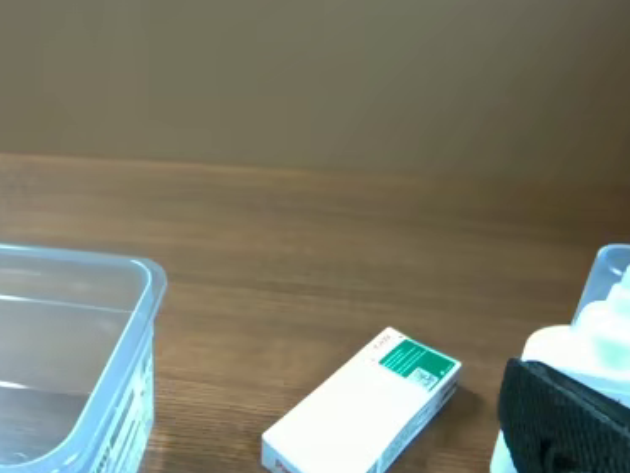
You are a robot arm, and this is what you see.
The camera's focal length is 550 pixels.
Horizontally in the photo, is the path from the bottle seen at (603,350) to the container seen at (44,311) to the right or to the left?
Left.
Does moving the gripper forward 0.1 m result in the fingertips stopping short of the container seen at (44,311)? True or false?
True.
